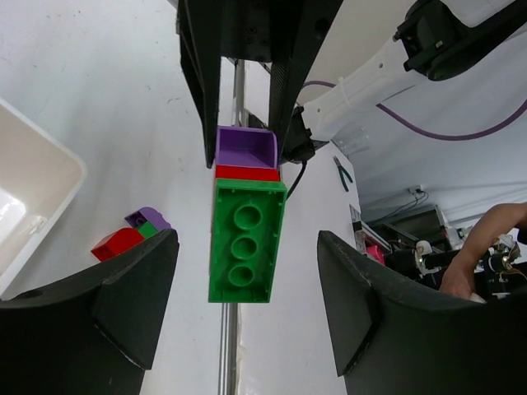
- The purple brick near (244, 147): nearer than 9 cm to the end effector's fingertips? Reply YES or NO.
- YES.
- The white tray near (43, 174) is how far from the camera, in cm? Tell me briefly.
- Looks like 27.8 cm.
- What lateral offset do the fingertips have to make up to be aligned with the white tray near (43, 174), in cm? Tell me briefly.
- Looks like 18.1 cm left.
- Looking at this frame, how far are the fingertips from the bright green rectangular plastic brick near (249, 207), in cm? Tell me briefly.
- About 1.6 cm from the bright green rectangular plastic brick near (249, 207).
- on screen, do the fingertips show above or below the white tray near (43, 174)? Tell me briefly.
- In the photo, the fingertips are below the white tray near (43, 174).
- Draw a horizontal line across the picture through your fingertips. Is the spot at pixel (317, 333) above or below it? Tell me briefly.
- The spot at pixel (317, 333) appears below the fingertips in the picture.
